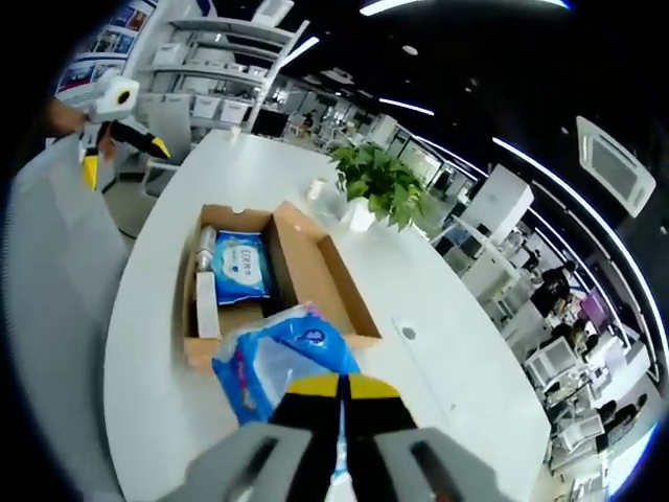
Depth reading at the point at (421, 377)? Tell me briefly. The point at (421, 377) sits about 40.7 centimetres away.
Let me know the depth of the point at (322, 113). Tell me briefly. 543.4 centimetres, roughly.
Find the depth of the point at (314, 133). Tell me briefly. 534.0 centimetres from the camera.
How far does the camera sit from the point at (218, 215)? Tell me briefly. Approximately 38.1 centimetres.
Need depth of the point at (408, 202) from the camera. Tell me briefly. 65.3 centimetres from the camera.
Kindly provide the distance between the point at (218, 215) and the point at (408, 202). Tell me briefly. Roughly 53.9 centimetres.
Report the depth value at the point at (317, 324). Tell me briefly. About 14.5 centimetres from the camera.
